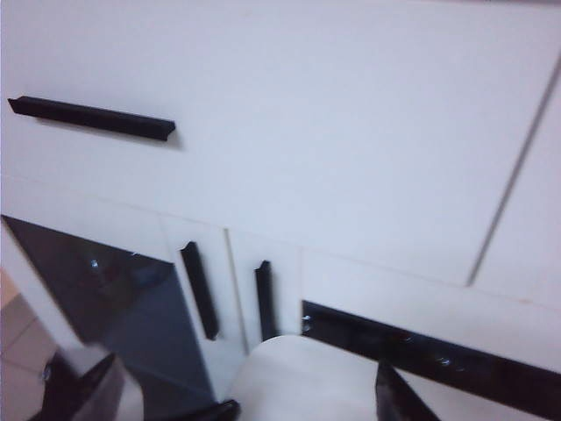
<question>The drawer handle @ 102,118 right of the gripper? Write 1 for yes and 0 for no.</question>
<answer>0</answer>
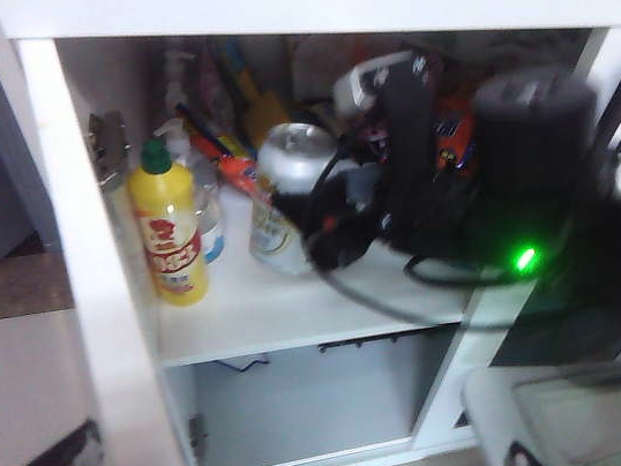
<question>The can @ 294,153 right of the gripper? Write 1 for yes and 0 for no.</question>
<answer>0</answer>
